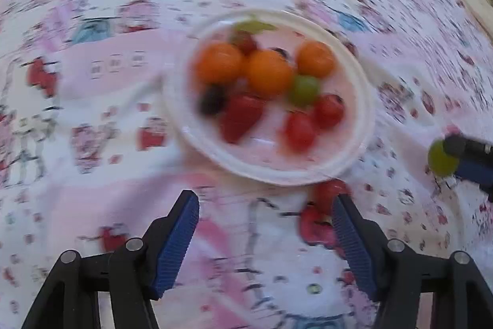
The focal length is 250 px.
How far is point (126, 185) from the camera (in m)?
0.150
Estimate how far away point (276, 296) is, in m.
0.142
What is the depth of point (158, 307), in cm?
12.5
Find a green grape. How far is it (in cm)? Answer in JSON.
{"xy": [442, 164], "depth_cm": 15.4}
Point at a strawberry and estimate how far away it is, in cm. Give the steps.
Pixel: (246, 109)
Edges: (230, 143), (251, 94)
Size in the image = √((251 − 230)² + (143 − 94)²) = 53 px
True size ≈ 4.2 cm
Distance = focal length × true size ÷ size in the image = 250 × 4.2 ÷ 53 = 19.8 cm
